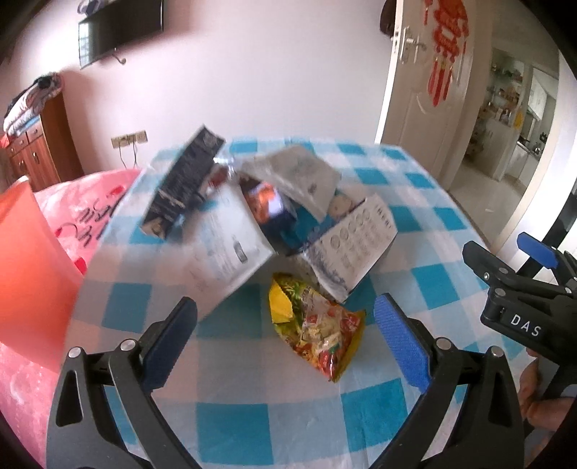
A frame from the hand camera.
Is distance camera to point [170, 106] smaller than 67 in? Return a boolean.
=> True
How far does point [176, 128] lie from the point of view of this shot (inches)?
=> Its depth is about 49.4 in.
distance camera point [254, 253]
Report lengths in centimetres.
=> Roughly 16.9 cm.
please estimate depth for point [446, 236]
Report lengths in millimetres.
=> I'd say 266 mm.
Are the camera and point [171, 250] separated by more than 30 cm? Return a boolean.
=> False
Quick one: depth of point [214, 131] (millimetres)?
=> Roughly 1314 mm from the viewpoint.
